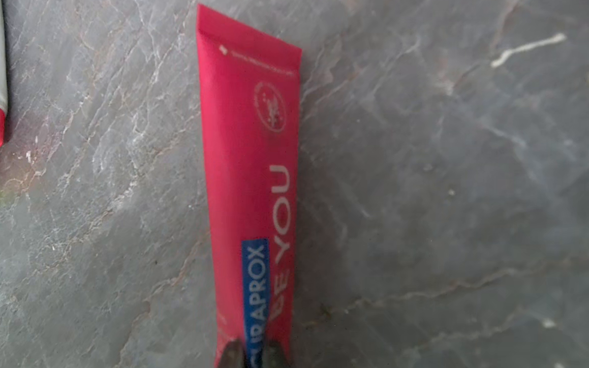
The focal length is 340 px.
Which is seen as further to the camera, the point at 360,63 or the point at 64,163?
the point at 64,163

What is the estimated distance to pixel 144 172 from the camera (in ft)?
0.49

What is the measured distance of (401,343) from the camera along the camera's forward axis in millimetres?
105

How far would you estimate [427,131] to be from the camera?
0.10m

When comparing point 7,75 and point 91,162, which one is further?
point 7,75

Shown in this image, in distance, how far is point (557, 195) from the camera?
92 millimetres

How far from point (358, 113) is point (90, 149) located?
0.455ft

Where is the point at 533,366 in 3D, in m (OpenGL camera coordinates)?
(0.057, -0.041, -0.094)

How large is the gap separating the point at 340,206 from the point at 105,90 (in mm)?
133

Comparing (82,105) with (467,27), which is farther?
(82,105)

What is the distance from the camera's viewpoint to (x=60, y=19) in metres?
0.18

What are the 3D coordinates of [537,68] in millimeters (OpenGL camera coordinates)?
(61, 28, -94)

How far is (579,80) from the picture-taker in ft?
0.30

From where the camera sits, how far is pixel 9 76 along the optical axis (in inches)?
8.14

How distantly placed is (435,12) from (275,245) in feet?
0.26

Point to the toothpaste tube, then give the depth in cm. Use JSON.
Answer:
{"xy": [251, 171], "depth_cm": 9.1}

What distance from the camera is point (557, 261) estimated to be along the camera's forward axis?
92 mm

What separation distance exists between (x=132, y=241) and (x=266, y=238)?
0.09 metres
